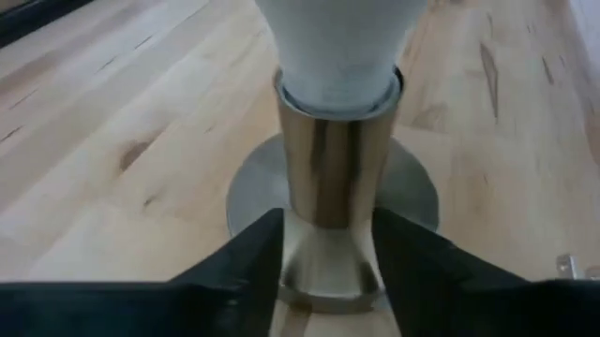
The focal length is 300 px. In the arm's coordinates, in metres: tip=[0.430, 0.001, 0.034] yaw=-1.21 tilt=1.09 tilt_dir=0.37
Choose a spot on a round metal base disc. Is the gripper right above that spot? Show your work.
Round metal base disc: pixel (413, 191)
Spot straight below the gripper: (330, 224)
Error right in the image ≈ 0.044 m
Error up in the image ≈ 0.034 m
Image right, in the arm's axes = (cos(yaw), sin(yaw)) = (cos(-1.21), sin(-1.21)) = (0.353, -0.936)
Image up, in the arm's axes = (-sin(yaw), cos(yaw)) = (0.936, 0.353)
Move = error right × image right + error up × image up = 0.044 × (0.353, -0.936) + 0.034 × (0.936, 0.353) = (0.047, -0.029) m
Target = tip + move = (0.430, 0.001) + (0.047, -0.029) = (0.477, -0.028) m
Length of the move = √(0.047² + (-0.029)²) = 0.055 m
Lined up (within 0.02 m)? 0.055 ≥ 0.02, so no
